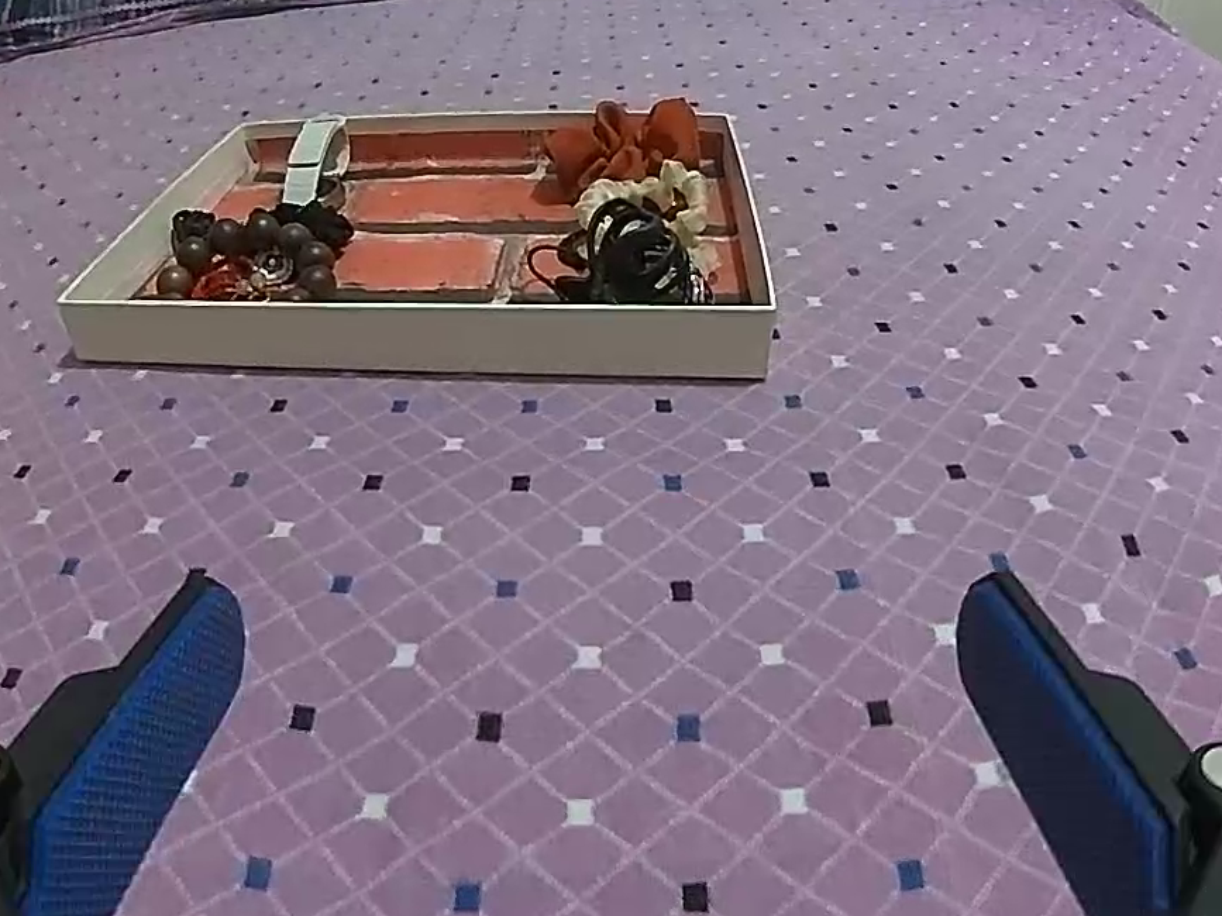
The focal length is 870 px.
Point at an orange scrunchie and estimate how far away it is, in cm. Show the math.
Location: (619, 145)
Edge pixels: (550, 159), (696, 123)
Size in pixels = √((696 - 550)² + (159 - 123)²) = 150 px
Actual size ≈ 8.6 cm
Depth = focal length × actual size / size in pixels = 870 × 8.6 / 150 = 49.9 cm
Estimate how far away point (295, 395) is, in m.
0.356
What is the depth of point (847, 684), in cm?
22.6
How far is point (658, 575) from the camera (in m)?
0.267
